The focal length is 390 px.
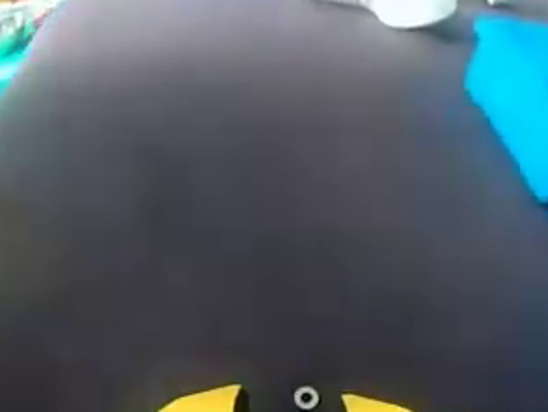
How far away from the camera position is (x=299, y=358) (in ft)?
0.46

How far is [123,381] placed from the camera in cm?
13.4

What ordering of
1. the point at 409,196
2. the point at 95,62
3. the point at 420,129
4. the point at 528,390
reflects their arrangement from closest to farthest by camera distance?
the point at 528,390, the point at 409,196, the point at 420,129, the point at 95,62

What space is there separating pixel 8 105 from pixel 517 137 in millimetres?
336

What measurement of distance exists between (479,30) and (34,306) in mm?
290

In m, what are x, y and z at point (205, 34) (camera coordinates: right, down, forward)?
(-0.052, -0.127, 0.271)

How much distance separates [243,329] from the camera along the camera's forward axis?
14.9cm

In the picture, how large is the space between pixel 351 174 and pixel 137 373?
135mm

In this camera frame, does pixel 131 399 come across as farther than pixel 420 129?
No

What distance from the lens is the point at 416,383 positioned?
135 mm

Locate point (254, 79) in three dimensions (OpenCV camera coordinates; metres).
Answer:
(-0.013, -0.079, 0.237)

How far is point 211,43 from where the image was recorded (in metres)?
0.26

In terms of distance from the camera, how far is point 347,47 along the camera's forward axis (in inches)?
10.35

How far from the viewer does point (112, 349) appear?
14.2 centimetres

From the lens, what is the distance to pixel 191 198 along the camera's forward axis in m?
0.18

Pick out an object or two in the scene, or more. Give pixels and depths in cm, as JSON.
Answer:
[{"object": "washer", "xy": [306, 398], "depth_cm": 13.3}]

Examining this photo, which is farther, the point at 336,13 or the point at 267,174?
the point at 336,13

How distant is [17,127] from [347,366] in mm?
238
